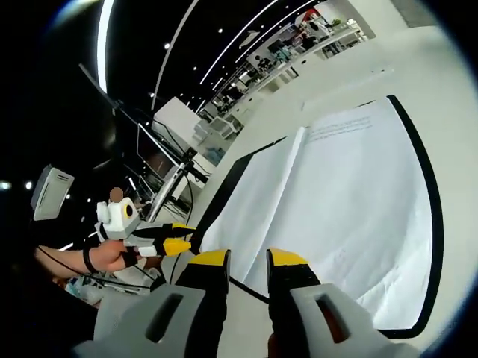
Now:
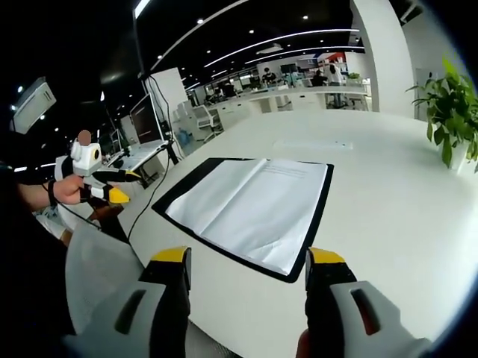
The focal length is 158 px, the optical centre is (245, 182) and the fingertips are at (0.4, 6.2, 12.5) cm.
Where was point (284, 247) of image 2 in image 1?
[407, 280]
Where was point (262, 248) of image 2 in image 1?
[364, 298]
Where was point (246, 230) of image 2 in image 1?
[324, 261]
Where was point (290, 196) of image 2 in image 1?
[370, 160]
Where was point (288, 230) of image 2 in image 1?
[404, 237]
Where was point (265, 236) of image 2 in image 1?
[362, 263]
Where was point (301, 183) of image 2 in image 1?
[372, 132]
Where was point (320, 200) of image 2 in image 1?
[415, 146]
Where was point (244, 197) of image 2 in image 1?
[297, 192]
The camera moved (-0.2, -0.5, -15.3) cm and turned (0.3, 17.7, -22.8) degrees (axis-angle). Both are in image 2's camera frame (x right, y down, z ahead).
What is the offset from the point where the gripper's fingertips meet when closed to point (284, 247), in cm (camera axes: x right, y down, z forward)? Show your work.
In image 1: (407, 280)
Lens distortion: too large to triangulate
Depth ≈ 22.2 cm
Right of the camera ≈ 6.1 cm
Down from the camera ≈ 10.1 cm
Offset = (right, down, depth) - fingertips = (6.1, 10.1, 22.2) - (0.4, 6.2, 12.5) = (5.7, 3.9, 9.7) cm
Would closing now pinch that exact spot? no
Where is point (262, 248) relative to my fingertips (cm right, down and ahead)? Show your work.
In image 1: (364, 298)
Lens distortion: too large to triangulate
Depth ≈ 23.1 cm
Right of the camera ≈ 2.7 cm
Down from the camera ≈ 10.4 cm
Offset = (right, down, depth) - fingertips = (2.7, 10.4, 23.1) - (0.4, 6.2, 12.5) = (2.3, 4.2, 10.6) cm
Would closing now pinch that exact spot? no
